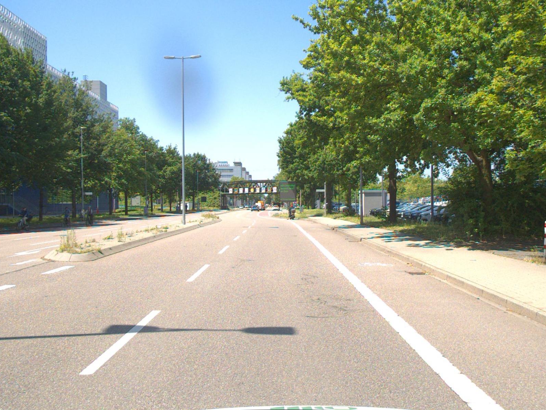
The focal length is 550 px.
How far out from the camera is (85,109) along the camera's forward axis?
70.2 metres

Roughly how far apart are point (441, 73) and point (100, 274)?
1177cm

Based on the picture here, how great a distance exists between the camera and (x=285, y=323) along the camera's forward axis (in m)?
7.25

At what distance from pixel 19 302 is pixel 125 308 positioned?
5.72ft

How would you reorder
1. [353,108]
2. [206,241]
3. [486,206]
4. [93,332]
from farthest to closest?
1. [353,108]
2. [206,241]
3. [486,206]
4. [93,332]

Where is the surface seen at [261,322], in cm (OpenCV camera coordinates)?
(-15, 146, 724)

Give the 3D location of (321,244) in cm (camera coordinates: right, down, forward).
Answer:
(190, 145, 2131)

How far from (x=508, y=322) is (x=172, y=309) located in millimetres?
4708

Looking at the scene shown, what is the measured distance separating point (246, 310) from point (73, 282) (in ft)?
14.3

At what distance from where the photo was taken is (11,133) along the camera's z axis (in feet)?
162

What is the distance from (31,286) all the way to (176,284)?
257 centimetres

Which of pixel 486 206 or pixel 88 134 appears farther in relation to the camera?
pixel 88 134

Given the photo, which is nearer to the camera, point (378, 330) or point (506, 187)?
point (378, 330)

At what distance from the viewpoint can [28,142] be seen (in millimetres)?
48488

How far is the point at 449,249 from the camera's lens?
1708 cm

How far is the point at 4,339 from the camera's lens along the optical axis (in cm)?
620

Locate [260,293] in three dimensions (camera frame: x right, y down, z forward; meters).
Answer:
(-0.21, 1.43, 9.39)

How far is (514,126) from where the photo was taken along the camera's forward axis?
12.5m

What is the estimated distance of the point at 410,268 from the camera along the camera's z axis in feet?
44.5

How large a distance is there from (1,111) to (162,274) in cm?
3663

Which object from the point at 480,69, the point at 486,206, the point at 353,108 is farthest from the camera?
the point at 353,108

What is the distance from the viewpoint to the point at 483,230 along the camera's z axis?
20.3 m

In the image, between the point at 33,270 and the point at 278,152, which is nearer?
the point at 33,270
